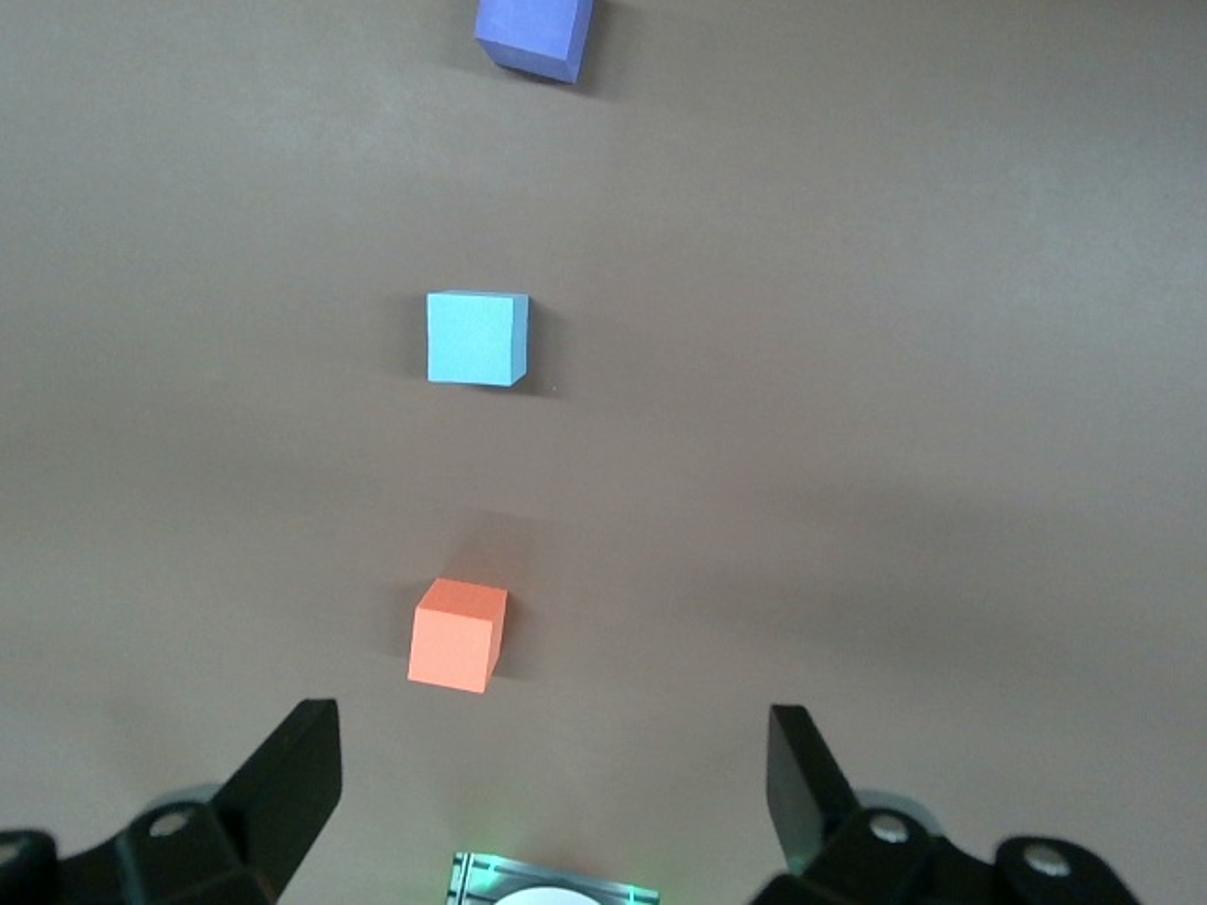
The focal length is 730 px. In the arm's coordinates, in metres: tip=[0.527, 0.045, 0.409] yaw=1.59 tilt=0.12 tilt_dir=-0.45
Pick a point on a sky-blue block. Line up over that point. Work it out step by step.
Sky-blue block: at (476, 329)
Going straight down, the gripper lands at: (619, 412)
Error right in the image ~ -0.094 m
Error up in the image ~ 0.069 m
Image right, in the arm's axes = (cos(yaw), sin(yaw)) = (cos(1.59), sin(1.59)) = (-0.019, 1.000)
Image up, in the arm's axes = (-sin(yaw), cos(yaw)) = (-1.000, -0.019)
Move = error right * image right + error up * image up = -0.094 * (-0.019, 1.000) + 0.069 * (-1.000, -0.019) = (-0.067, -0.095) m
Goal = tip + move = (0.527, 0.045) + (-0.067, -0.095) = (0.460, -0.050) m
Length of the move = sqrt((-0.067)**2 + (-0.095)**2) = 0.116 m
Already lined up (within 0.02 m)? 0.116 >= 0.02, so no
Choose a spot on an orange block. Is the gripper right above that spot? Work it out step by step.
Orange block: at (459, 613)
Going straight down, the gripper lands at: (619, 412)
Error right in the image ~ -0.122 m
Error up in the image ~ -0.147 m
Image right, in the arm's axes = (cos(yaw), sin(yaw)) = (cos(1.59), sin(1.59)) = (-0.019, 1.000)
Image up, in the arm's axes = (-sin(yaw), cos(yaw)) = (-1.000, -0.019)
Move = error right * image right + error up * image up = -0.122 * (-0.019, 1.000) + (-0.147) * (-1.000, -0.019) = (0.149, -0.119) m
Goal = tip + move = (0.527, 0.045) + (0.149, -0.119) = (0.676, -0.074) m
Length of the move = sqrt(0.149**2 + (-0.119)**2) = 0.191 m
Lined up (within 0.02 m)? 0.191 >= 0.02, so no
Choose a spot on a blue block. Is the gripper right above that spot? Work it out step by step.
Blue block: at (534, 36)
Going straight down, the gripper lands at: (619, 412)
Error right in the image ~ -0.049 m
Error up in the image ~ 0.247 m
Image right, in the arm's axes = (cos(yaw), sin(yaw)) = (cos(1.59), sin(1.59)) = (-0.019, 1.000)
Image up, in the arm's axes = (-sin(yaw), cos(yaw)) = (-1.000, -0.019)
Move = error right * image right + error up * image up = -0.049 * (-0.019, 1.000) + 0.247 * (-1.000, -0.019) = (-0.246, -0.054) m
Goal = tip + move = (0.527, 0.045) + (-0.246, -0.054) = (0.281, -0.009) m
Length of the move = sqrt((-0.246)**2 + (-0.054)**2) = 0.252 m
Lined up (within 0.02 m)? 0.252 >= 0.02, so no
